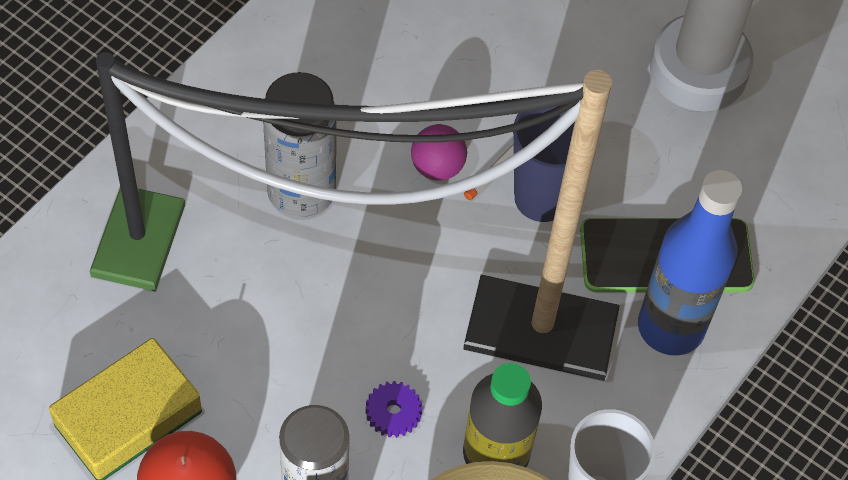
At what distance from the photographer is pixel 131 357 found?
1487mm

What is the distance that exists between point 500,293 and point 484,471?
0.182m

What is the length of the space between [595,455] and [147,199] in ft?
1.493

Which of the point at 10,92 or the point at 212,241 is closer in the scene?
the point at 212,241

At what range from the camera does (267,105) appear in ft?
4.405

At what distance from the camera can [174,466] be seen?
140.3 centimetres

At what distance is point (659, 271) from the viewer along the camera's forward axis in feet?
4.811

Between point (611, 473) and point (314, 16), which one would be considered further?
point (314, 16)

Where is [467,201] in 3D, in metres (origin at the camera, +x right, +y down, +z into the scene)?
(0.039, -0.035, 1.618)

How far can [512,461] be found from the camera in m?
1.449

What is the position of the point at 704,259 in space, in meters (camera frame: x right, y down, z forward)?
(0.221, 0.015, 1.418)

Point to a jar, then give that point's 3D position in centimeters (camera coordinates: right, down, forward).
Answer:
(300, 147), at (-10.3, -7.7, 149.4)

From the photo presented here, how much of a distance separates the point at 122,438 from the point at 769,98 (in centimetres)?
68.2

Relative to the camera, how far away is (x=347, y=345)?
154.2 cm

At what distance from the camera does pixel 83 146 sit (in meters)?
2.595

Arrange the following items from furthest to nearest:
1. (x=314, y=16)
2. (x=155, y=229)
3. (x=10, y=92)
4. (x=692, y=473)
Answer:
(x=10, y=92) → (x=692, y=473) → (x=314, y=16) → (x=155, y=229)

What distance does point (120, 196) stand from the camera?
1587 mm

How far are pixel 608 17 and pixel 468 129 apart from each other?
0.190 metres

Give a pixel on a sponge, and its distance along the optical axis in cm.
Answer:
(125, 409), 146.4 cm
